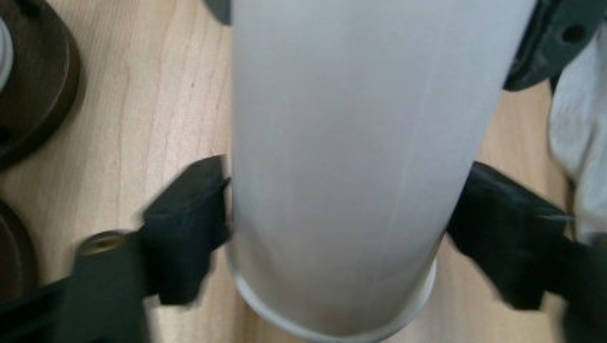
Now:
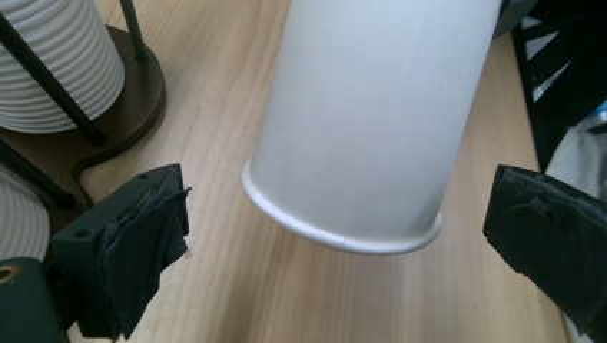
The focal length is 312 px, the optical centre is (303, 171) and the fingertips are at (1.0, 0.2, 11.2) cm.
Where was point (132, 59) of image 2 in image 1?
[18, 14]
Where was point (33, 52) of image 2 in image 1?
out of view
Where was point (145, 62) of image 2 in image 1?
[37, 15]
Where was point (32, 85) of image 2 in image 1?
out of view
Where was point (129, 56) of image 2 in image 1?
[12, 11]
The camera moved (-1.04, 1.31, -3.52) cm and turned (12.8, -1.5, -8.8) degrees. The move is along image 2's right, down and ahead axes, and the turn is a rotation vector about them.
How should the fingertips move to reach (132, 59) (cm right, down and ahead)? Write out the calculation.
Match in image 1: (18, 14)
Lens distortion: small
Corrected for the turn = (18, 14) rotated by (-12.8, 1.5, 8.8) degrees = (77, 61)
Shift in x = 77 - 132 = -55 px
Pixels from centre = 77 - 303 = -226 px
Depth = (focal length · move right - pixels from centre · move ahead) / shift = (312 · (-1.04) - (-226) · (-3.52)) / (-55) = (-324.48 - 795.52) / (-55) = -1120 / (-55) = 20.4 cm
Right of the camera = (x - centre x) · depth / focal length = (132 - 303) · 20.4 / 312 = -11.2 cm
Down from the camera = (y - centre y) · depth / focal length = (59 - 171) · 20.4 / 312 = -7.3 cm
From the fingertips = (right, down, depth) - fingertips = (-11.2, -7.3, 20.4) - (1.0, 0.2, 11.2) = (-12.2, -7.5, 9.2) cm
Between the fingers? no
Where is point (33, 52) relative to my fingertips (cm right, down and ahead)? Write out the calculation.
Match in image 1: out of view, so can't triangulate
Depth ≈ 11.9 cm
Right of the camera = (x - centre x) · depth / focal length = (33 - 303) · 11.9 / 312 = -10.3 cm
Down from the camera = (y - centre y) · depth / focal length = (52 - 171) · 11.9 / 312 = -4.5 cm
From the fingertips = (right, down, depth) - fingertips = (-10.3, -4.5, 11.9) - (1.0, 0.2, 11.2) = (-11.3, -4.7, 0.7) cm
Between the fingers? no
